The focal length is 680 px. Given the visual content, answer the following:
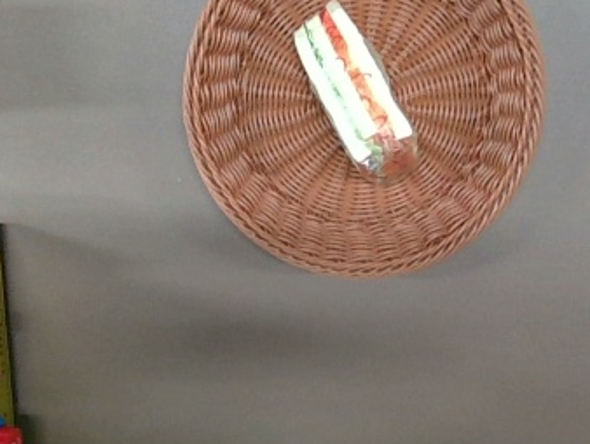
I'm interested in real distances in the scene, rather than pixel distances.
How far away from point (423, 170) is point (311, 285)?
0.501 ft

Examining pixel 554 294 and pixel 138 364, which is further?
pixel 138 364

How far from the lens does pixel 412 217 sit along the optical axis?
61.1cm

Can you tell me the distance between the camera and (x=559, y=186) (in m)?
0.613

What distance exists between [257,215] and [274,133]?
0.249 feet

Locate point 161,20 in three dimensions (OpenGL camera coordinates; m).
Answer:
(-0.115, 0.173, -0.609)

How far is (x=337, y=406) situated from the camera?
0.678 m

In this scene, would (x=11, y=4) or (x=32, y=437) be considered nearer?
(x=11, y=4)

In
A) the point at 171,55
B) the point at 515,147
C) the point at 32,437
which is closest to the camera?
the point at 515,147

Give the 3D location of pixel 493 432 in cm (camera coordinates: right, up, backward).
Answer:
(20.4, -21.7, -67.2)

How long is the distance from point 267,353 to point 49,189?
0.849 feet

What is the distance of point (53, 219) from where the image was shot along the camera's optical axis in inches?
25.83

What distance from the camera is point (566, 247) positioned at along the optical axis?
0.625m

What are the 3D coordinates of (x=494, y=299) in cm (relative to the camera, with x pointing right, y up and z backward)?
(19.4, -7.5, -64.1)

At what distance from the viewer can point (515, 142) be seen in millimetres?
564

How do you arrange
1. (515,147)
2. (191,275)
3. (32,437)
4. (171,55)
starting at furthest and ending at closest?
(32,437) > (191,275) > (171,55) > (515,147)

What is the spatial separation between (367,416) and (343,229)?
204mm

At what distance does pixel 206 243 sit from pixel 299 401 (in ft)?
0.610

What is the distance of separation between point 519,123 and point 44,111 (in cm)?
41.9

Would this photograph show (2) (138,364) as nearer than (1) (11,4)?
No

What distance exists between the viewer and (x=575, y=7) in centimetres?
57.9

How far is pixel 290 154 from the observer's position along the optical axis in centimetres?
61.4

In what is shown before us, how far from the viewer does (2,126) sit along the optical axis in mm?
640
